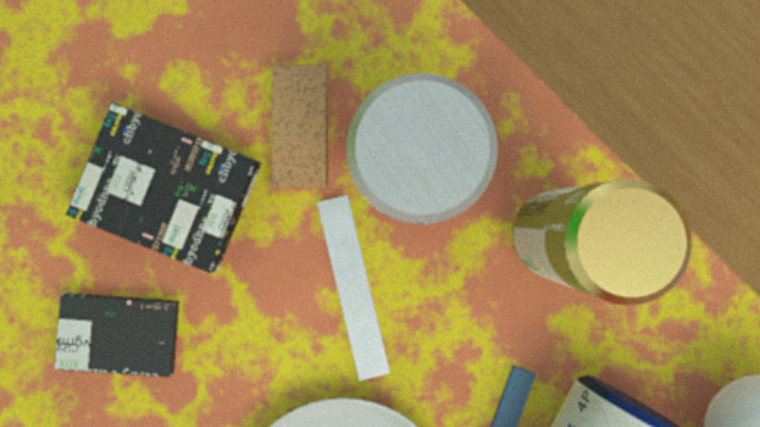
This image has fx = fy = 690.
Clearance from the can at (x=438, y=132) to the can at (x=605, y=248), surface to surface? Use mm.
~35 mm.
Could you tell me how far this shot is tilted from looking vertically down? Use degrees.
~1°.
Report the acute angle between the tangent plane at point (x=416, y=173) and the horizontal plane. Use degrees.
~0°.
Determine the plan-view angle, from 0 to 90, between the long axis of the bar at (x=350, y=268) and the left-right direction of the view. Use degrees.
~77°.
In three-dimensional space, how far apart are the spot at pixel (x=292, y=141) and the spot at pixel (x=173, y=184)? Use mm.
~73 mm.
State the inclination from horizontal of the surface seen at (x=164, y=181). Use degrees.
~0°.
